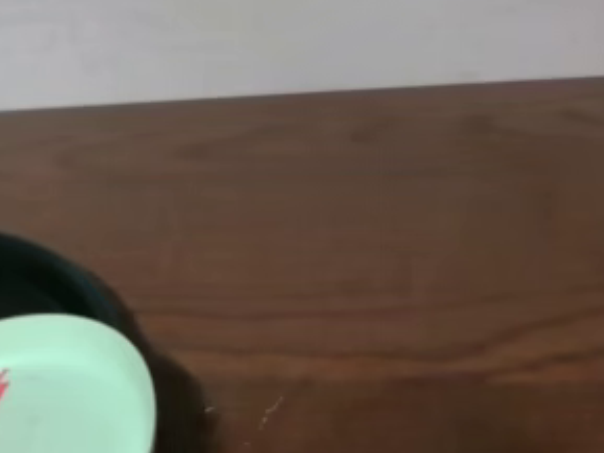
Prompt: Which of the spot at pixel <170, 410> or the spot at pixel <11, 49> is the shorter distance from the camera? Answer in JSON.
Response: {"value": "spot at pixel <170, 410>"}

Prompt: What's the straight distance from the spot at pixel <446, 82> over to the spot at pixel <207, 358>? Give it in metres. Answer in JSON.
Response: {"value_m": 0.371}

Prompt: From this vantage point, how far off is the spot at pixel <274, 318>? Give it in metres. Answer in JSON.
Response: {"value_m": 0.370}

Prompt: Say the depth of the spot at pixel <483, 36>. Give it in metres. Answer in JSON.
Response: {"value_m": 0.582}

